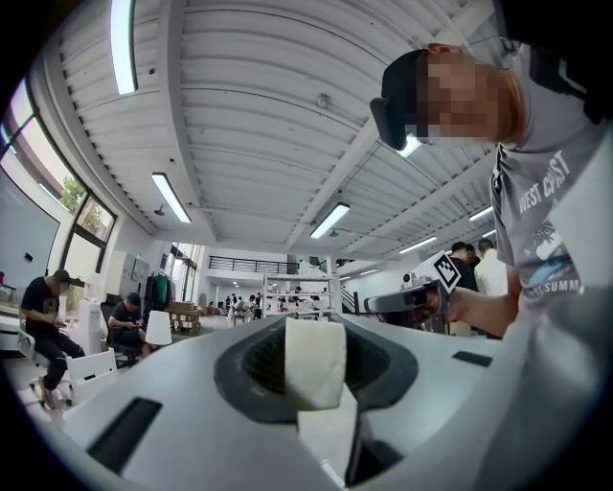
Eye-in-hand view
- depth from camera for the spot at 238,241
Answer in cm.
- Somewhere near 376.3cm.
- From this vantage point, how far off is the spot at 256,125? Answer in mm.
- I'd estimate 1206mm.
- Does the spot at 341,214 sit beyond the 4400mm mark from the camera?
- No
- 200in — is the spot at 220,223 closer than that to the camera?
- Yes
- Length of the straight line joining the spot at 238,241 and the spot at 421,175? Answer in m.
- Approximately 4.310m.
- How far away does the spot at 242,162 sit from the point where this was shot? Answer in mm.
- About 1628mm from the camera.
